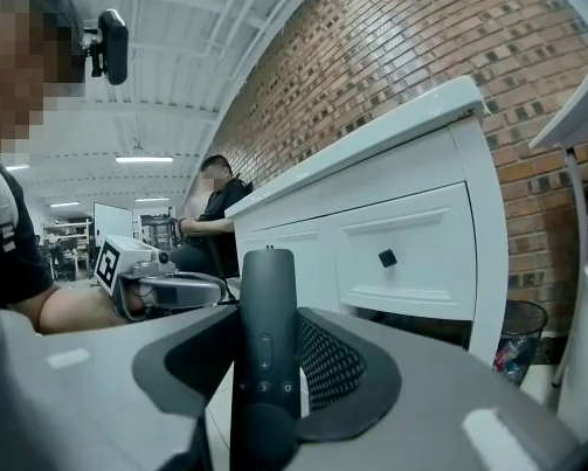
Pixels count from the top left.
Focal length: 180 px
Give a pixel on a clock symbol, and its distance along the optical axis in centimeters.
No clock symbol visible.
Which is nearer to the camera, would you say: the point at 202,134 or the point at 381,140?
The point at 381,140.
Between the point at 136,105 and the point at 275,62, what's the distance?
Around 250.7 cm.
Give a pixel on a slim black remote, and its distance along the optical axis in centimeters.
267,360, 9.0 cm
